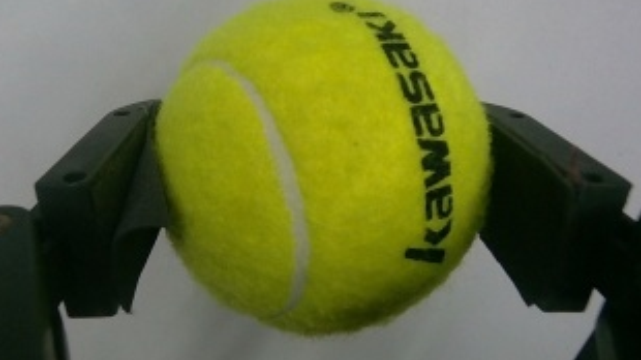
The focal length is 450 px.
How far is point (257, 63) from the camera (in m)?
0.06
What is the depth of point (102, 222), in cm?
6.9
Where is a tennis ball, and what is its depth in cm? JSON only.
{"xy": [323, 131], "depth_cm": 5.8}
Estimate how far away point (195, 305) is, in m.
0.16
